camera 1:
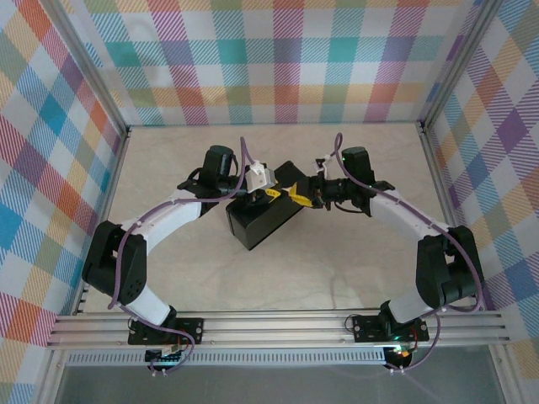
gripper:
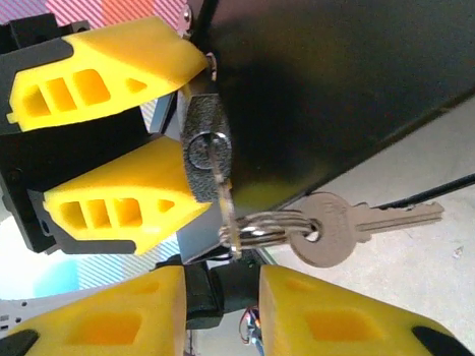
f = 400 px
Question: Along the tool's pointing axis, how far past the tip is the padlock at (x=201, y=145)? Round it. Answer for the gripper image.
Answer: The approach depth from the fingertips to the padlock at (x=201, y=145) is about 3 cm.

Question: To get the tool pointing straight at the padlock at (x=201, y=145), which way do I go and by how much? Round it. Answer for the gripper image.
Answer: The end effector points straight at the padlock at (x=201, y=145) after shifting 1 cm to the left and 2 cm up.

